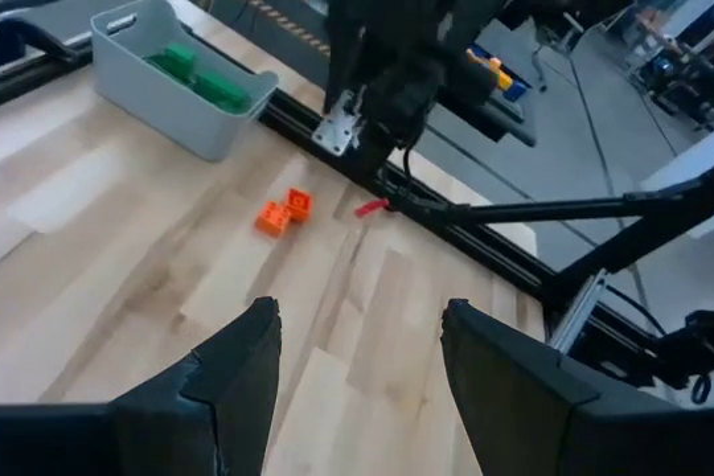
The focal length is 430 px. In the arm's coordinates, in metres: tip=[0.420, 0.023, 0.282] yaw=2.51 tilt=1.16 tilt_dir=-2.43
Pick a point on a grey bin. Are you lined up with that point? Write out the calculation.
Grey bin: pixel (191, 115)
Where the gripper would land if lowered straight down: below the picture
Error right in the picture ≈ -0.070 m
Error up in the picture ≈ 0.371 m
Picture right, in the arm's axes = (cos(yaw), sin(yaw)) = (cos(2.51), sin(2.51)) = (-0.807, 0.590)
Picture up, in the arm's axes = (-sin(yaw), cos(yaw)) = (-0.590, -0.807)
Move = error right × picture right + error up × picture up = -0.070 × (-0.807, 0.590) + 0.371 × (-0.590, -0.807) = (-0.162, -0.341) m
Goal = tip + move = (0.420, 0.023) + (-0.162, -0.341) = (0.258, -0.318) m
Distance to move = √((-0.162)² + (-0.341)²) = 0.378 m
Lined up (within 0.02 m)? 0.378 ≥ 0.02, so no
